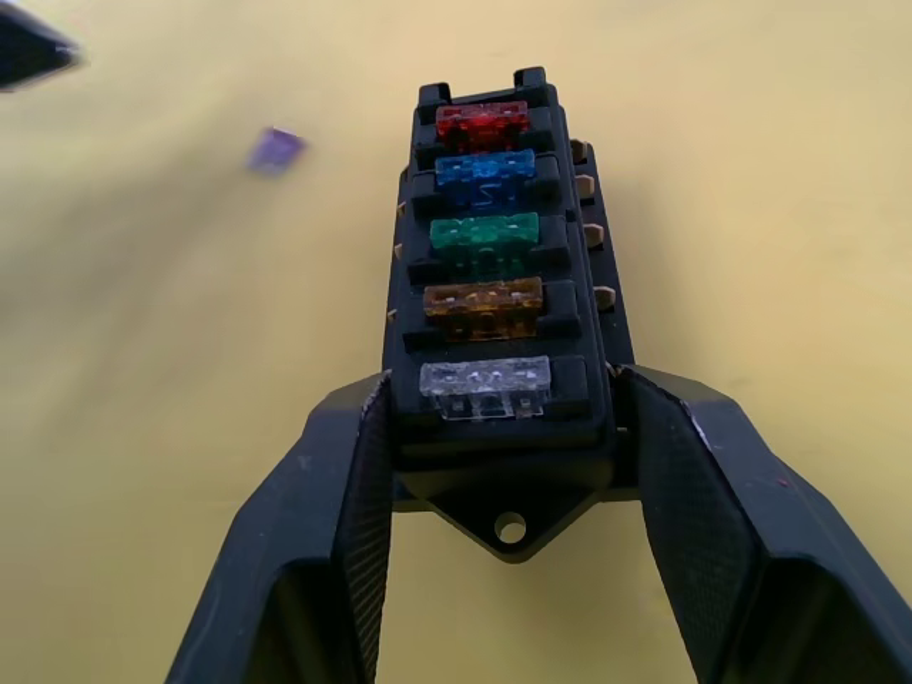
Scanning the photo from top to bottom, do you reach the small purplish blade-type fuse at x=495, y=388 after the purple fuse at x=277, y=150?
yes
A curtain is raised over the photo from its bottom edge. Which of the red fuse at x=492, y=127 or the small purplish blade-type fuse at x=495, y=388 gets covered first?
the small purplish blade-type fuse
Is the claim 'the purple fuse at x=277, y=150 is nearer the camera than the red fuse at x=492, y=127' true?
no
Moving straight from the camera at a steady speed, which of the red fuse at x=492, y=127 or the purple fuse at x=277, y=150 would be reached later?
the purple fuse
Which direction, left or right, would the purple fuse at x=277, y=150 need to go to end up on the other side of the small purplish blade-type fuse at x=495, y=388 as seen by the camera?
right
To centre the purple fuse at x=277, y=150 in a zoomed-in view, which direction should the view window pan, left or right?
left
